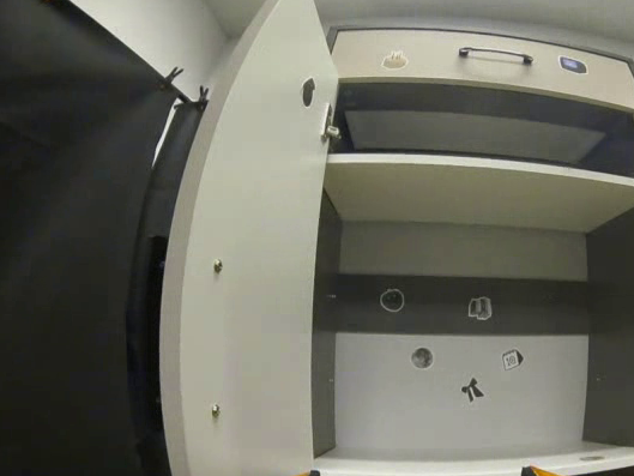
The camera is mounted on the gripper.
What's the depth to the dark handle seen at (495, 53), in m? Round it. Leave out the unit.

0.47

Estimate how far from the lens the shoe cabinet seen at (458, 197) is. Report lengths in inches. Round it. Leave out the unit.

21

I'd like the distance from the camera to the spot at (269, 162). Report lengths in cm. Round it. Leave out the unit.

31

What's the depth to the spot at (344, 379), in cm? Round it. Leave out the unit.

61

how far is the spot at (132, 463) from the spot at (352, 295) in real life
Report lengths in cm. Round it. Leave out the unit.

75

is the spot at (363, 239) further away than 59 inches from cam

no

